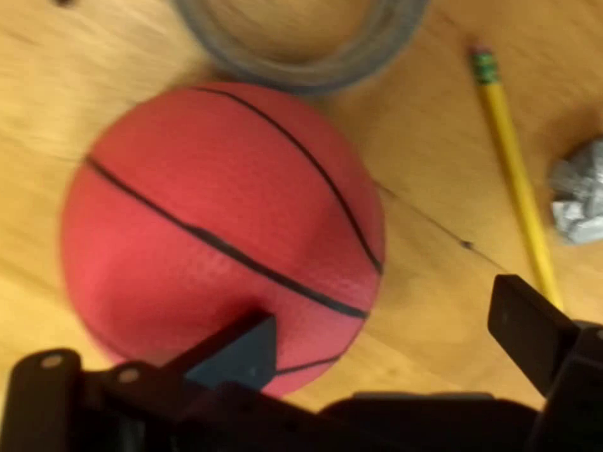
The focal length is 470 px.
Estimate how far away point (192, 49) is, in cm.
20.5
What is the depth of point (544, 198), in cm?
24.0
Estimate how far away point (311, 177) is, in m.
0.150
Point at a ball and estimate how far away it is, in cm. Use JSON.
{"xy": [223, 211], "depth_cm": 14.0}
